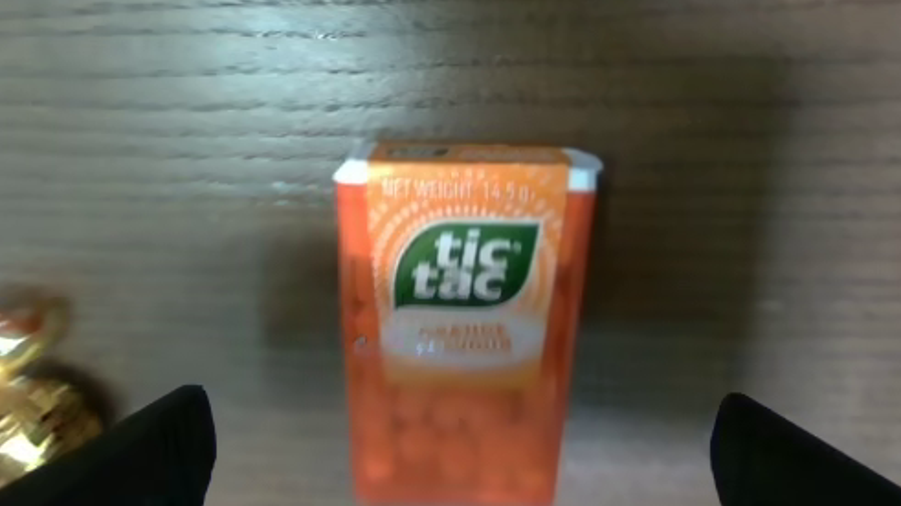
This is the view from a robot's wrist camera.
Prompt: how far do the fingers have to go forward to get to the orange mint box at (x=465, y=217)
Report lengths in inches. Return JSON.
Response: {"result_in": 0.3}

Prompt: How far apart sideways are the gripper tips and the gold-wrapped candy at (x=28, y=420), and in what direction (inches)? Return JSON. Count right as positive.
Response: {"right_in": -2.9}

